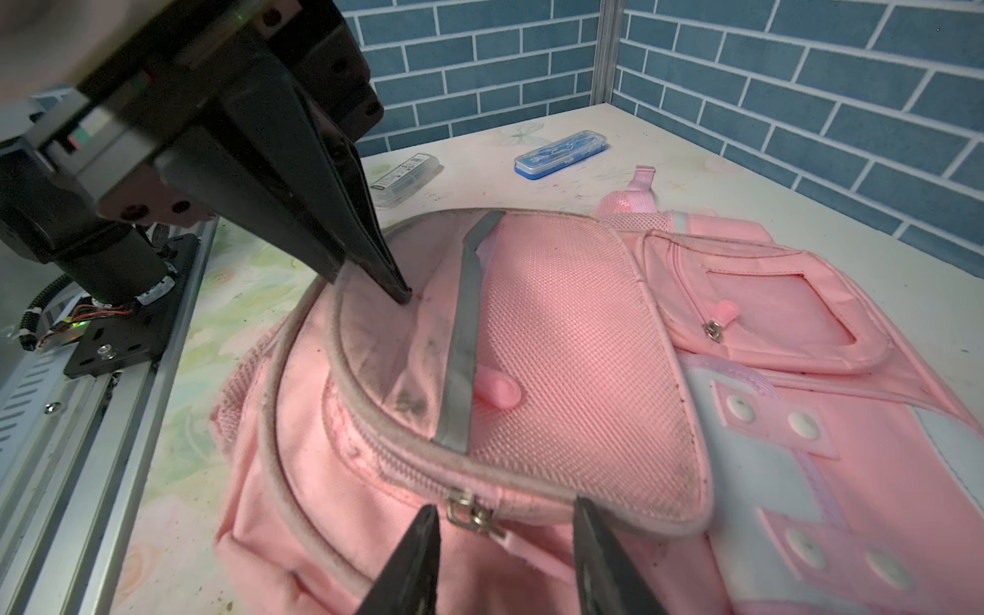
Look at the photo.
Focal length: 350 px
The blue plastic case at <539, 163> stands 2 cm high.
